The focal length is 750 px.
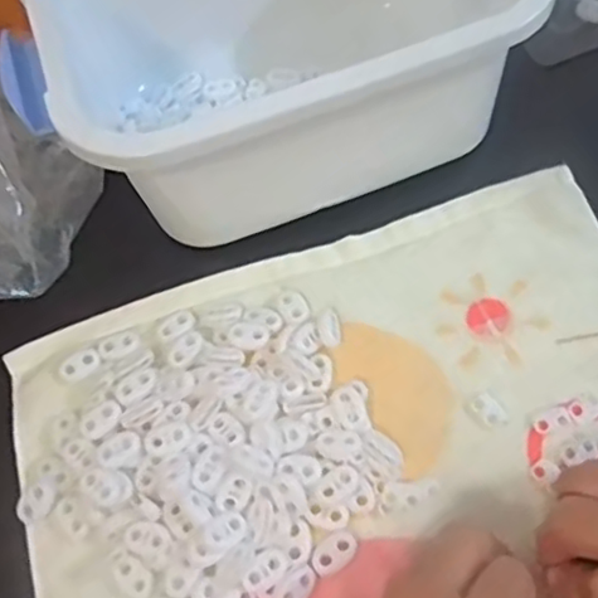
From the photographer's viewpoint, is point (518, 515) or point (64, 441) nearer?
point (518, 515)

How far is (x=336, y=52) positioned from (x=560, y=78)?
0.154 m

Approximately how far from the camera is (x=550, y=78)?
1.524ft

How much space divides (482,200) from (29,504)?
11.40 inches

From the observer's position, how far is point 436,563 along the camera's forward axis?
0.997 ft

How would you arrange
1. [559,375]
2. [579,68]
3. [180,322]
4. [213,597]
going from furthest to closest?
[579,68]
[180,322]
[559,375]
[213,597]

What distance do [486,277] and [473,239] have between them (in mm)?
24

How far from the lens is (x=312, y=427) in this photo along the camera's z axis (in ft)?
1.222

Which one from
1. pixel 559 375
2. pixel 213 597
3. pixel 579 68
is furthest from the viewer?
pixel 579 68

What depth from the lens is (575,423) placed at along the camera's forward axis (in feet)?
1.193

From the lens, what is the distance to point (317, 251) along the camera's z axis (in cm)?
42.7

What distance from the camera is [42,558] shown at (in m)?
0.370

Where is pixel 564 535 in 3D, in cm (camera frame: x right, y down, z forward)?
(10.7, 9.5, 29.6)

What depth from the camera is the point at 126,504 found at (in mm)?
364

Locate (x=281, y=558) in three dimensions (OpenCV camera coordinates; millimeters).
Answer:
(-8, 119, 348)

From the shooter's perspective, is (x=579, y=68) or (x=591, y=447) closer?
(x=591, y=447)

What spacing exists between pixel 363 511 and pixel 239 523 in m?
0.058

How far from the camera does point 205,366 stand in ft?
1.292

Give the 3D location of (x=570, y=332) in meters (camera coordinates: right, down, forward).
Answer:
(0.144, 0.018, 0.387)

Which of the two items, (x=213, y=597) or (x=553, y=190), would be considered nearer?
(x=213, y=597)

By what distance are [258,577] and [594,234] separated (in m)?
0.253

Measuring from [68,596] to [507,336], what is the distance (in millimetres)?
250

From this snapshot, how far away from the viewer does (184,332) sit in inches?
16.16
